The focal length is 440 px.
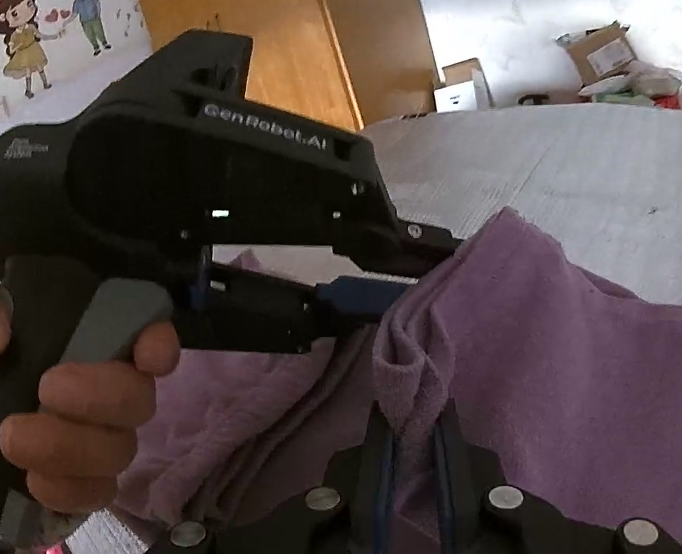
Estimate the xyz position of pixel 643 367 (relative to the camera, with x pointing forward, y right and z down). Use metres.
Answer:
(0.133, 0.111, 0.034)

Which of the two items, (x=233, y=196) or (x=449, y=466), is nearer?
(x=449, y=466)

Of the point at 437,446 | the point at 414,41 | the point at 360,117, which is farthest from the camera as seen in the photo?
the point at 414,41

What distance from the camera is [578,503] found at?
10.9 centimetres

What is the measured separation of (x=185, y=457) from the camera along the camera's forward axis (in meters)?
0.191

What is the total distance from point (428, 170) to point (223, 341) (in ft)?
1.179

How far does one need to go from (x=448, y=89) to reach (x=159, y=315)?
146.9 centimetres

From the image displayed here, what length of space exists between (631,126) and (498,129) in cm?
17.7

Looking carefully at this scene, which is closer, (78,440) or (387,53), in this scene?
(78,440)

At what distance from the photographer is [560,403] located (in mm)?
130

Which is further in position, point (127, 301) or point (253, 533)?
point (127, 301)

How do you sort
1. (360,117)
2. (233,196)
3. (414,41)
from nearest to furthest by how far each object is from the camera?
(233,196)
(360,117)
(414,41)

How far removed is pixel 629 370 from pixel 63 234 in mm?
195

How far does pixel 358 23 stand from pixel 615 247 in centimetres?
108.2

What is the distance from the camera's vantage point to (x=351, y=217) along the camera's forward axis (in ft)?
0.421

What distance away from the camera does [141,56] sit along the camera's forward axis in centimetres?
138.6

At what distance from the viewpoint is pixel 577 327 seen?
0.149 metres

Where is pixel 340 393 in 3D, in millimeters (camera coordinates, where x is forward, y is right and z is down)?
(224, -1, 61)

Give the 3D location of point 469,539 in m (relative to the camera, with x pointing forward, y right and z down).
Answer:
(0.064, 0.021, 0.046)

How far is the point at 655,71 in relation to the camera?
881 mm

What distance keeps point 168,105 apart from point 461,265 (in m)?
0.103

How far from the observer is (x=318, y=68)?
3.561ft

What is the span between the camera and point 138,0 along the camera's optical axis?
4.206ft
